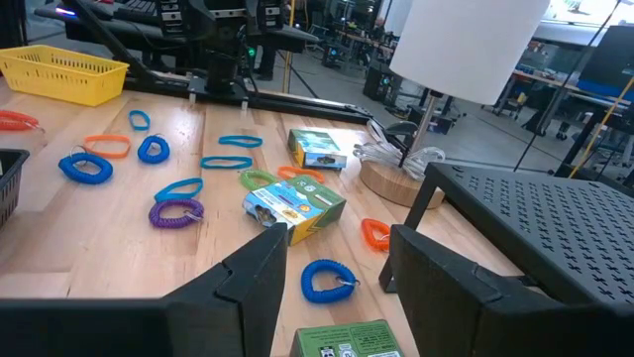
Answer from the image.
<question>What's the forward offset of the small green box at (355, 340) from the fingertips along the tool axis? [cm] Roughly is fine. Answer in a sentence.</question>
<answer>The fingertips would draw even with the small green box at (355, 340) after a forward move of 7 cm.</answer>
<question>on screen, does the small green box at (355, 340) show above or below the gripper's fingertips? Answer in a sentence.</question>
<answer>The small green box at (355, 340) appears below the gripper's fingertips in the image.</answer>
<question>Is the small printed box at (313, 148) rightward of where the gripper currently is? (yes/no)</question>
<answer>no</answer>
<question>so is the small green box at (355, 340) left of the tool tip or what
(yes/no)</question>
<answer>no</answer>
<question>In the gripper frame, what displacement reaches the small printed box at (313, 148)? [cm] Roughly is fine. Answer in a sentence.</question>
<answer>The hand-frame displacement from the fingertips to the small printed box at (313, 148) is 1 cm left, 8 cm down and 41 cm forward.</answer>
